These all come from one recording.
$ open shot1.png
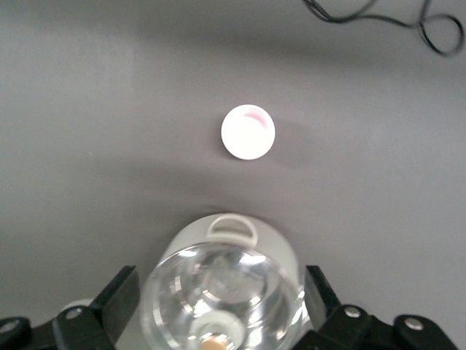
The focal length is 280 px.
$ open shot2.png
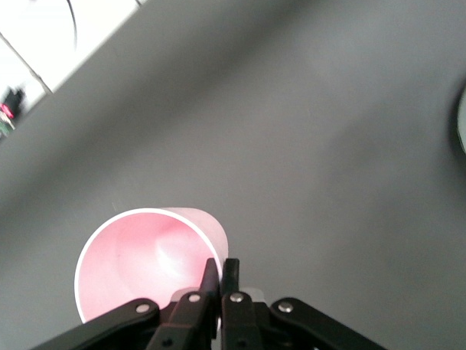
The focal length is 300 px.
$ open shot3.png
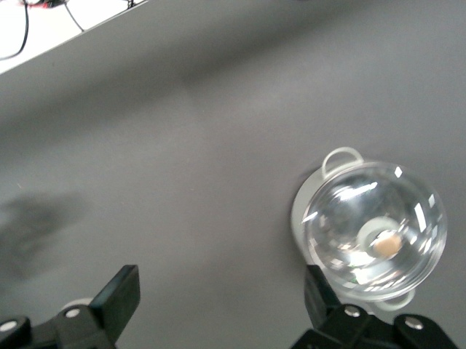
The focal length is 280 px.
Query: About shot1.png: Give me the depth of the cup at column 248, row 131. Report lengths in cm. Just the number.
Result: 47.6
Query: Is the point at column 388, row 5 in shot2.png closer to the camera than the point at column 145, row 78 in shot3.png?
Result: Yes
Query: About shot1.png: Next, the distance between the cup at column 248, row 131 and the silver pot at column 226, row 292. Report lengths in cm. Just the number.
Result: 29.8
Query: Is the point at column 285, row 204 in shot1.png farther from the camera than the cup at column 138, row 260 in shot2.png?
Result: Yes
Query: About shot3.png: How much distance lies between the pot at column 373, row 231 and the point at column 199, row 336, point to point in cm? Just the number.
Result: 46.8
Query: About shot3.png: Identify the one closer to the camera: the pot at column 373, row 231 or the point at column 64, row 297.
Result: pot at column 373, row 231
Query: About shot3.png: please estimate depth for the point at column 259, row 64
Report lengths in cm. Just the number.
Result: 58.8
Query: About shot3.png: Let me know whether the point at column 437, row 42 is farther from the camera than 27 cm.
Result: Yes
